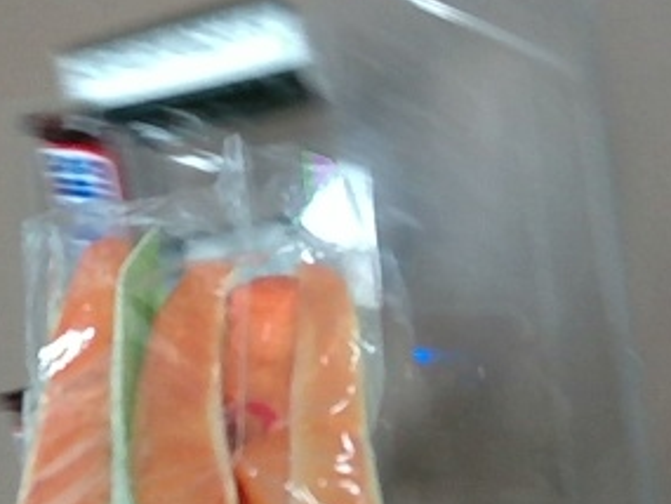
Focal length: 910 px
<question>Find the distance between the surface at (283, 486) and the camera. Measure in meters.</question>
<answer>Roughly 0.103 m.</answer>
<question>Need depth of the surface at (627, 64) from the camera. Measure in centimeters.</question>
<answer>Roughly 40.7 cm.</answer>
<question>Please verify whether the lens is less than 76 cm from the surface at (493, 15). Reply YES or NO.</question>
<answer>YES.</answer>
